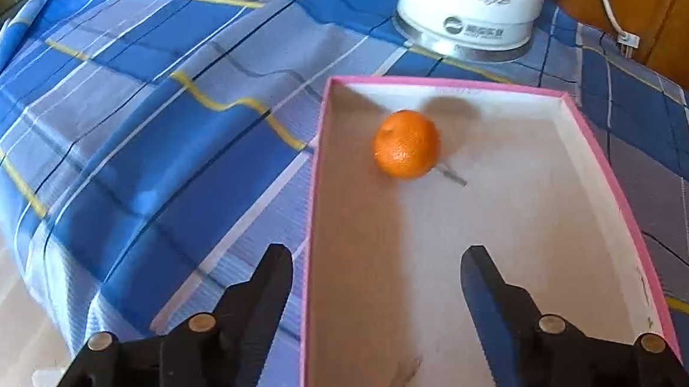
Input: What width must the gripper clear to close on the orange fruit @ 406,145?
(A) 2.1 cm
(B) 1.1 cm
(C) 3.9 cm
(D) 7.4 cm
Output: (C) 3.9 cm
